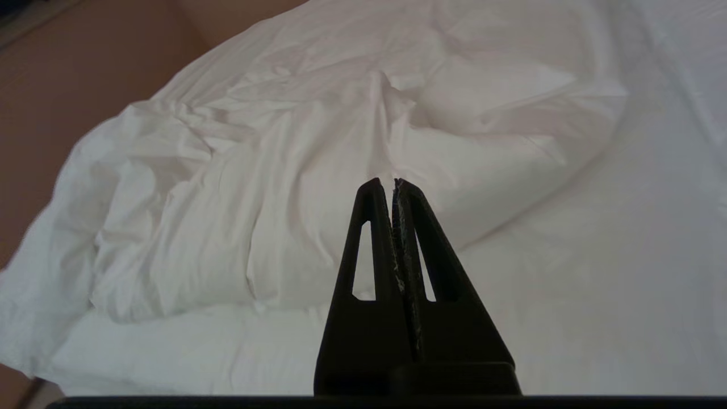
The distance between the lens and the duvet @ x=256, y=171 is 57.4 centimetres.
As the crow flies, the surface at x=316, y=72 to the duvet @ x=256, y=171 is 66.4 centimetres.
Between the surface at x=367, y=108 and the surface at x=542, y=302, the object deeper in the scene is the surface at x=367, y=108.
